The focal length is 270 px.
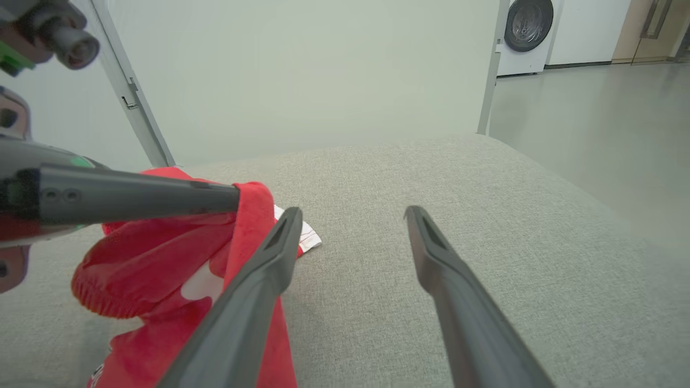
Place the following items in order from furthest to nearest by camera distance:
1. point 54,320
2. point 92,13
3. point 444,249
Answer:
point 92,13, point 54,320, point 444,249

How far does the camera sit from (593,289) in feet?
0.67

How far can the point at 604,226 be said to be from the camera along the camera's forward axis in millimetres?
257

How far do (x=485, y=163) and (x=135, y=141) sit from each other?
86.4 centimetres

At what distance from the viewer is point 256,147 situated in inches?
29.96

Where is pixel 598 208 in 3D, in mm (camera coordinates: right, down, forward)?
(272, 18, 280)

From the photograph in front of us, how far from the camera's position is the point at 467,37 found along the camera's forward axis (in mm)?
656

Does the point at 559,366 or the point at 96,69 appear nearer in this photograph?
the point at 559,366

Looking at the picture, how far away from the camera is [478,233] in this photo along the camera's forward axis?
261 millimetres

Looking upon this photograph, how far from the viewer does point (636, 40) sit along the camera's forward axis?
7.486 feet

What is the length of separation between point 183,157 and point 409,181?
2.287 feet

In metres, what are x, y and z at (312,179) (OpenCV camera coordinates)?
(-0.046, -0.017, 0.368)

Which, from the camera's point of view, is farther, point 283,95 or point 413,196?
point 283,95

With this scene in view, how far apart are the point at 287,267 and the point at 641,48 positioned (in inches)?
147.44

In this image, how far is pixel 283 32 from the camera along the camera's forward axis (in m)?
0.61

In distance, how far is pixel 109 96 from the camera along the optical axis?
0.65 metres

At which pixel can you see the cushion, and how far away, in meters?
(404, 178), 0.357 meters

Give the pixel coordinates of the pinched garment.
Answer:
[161, 258]

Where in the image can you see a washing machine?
(525, 27)

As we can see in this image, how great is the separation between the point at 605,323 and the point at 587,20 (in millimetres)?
3588
